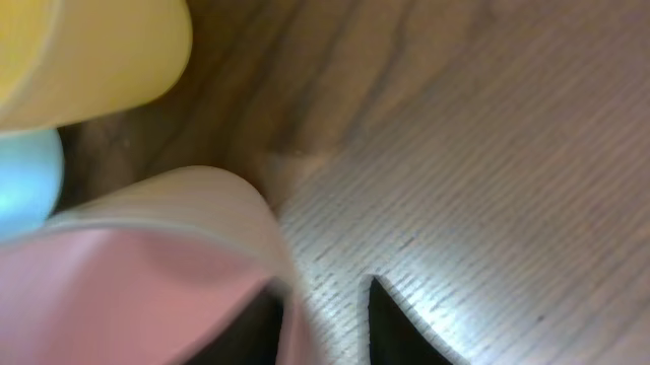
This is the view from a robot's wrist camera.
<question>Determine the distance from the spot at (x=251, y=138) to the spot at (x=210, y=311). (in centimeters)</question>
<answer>7.9 centimeters</answer>
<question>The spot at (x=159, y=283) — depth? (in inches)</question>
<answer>I'd say 5.5 inches.</answer>
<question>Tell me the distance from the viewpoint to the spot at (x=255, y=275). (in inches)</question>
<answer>5.7 inches.</answer>
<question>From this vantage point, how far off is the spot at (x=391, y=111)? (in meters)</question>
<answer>0.136 meters or so.</answer>
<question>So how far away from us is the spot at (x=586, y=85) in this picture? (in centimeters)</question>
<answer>Approximately 13.5 centimeters.</answer>
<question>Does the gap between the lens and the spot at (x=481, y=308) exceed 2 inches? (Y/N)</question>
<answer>Y.</answer>
